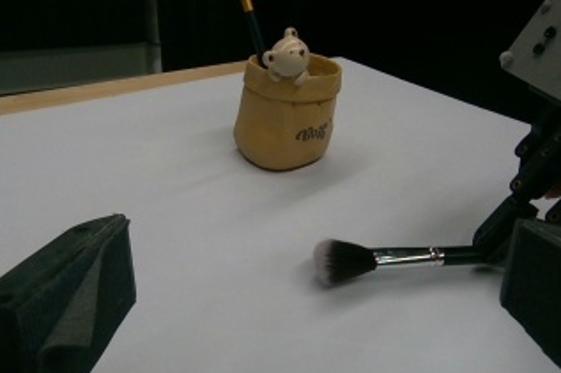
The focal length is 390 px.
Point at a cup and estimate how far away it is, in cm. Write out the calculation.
Position in the image: (287, 110)
Endpoints: (240, 102), (331, 119)
Span in pixels = √((331 − 240)² + (119 − 102)²) = 93 px
Physical span ≈ 7.4 cm
Depth = focal length × physical span ÷ span in pixels = 390 × 7.4 ÷ 93 = 31.0 cm
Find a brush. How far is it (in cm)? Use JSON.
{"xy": [347, 260], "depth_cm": 22.3}
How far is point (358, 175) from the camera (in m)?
0.332
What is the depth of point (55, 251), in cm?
6.8
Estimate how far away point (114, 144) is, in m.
0.327
